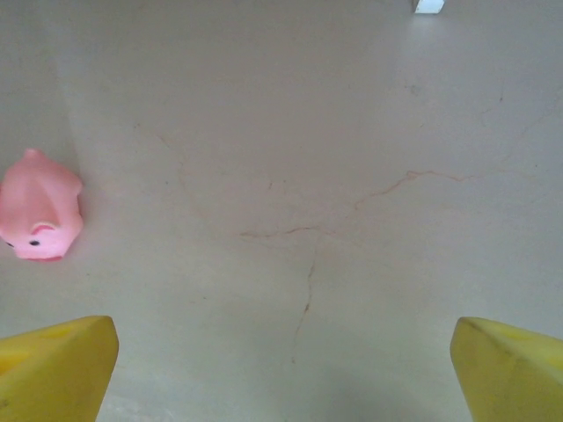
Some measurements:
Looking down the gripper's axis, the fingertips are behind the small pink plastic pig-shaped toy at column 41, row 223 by 0.06 meters.
